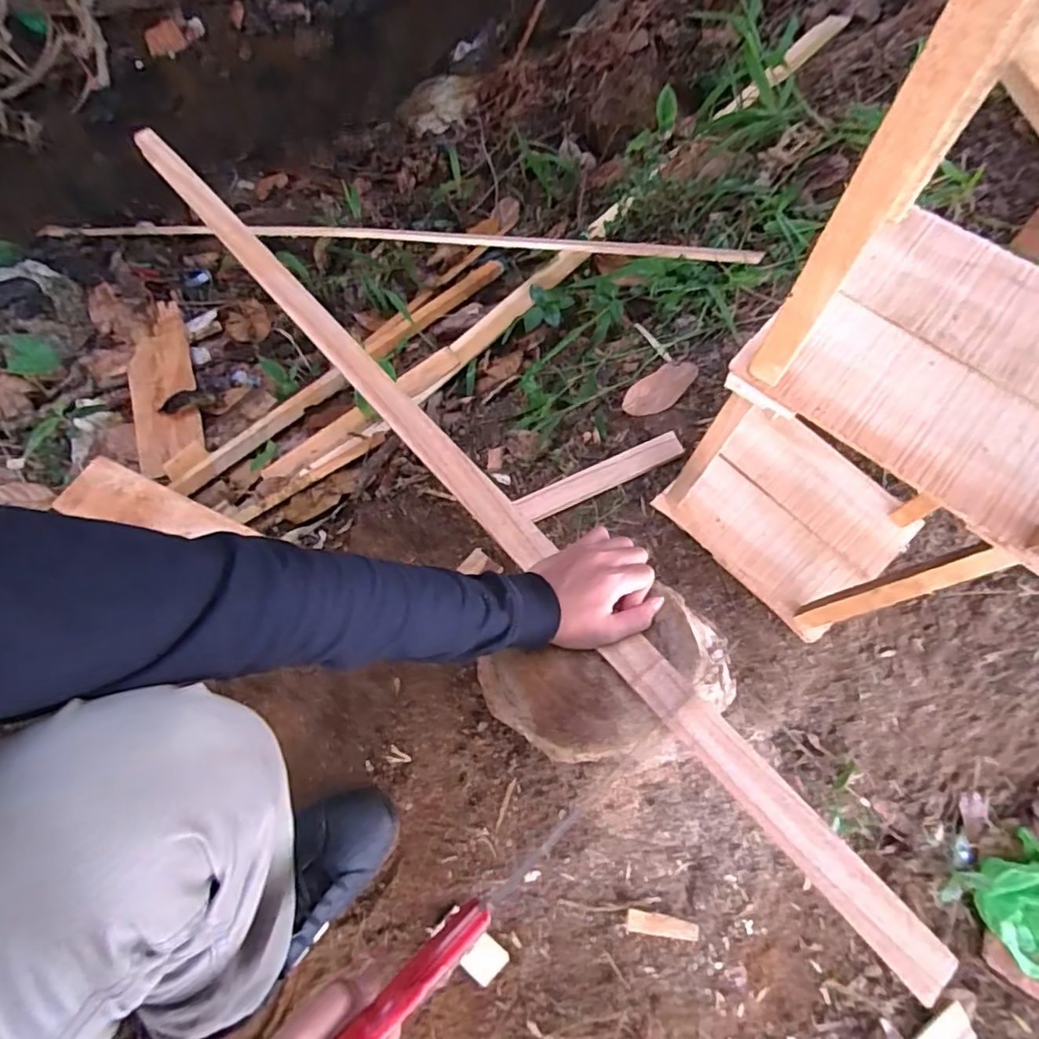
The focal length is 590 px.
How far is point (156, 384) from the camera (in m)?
1.00
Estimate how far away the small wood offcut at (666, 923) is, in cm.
60.5
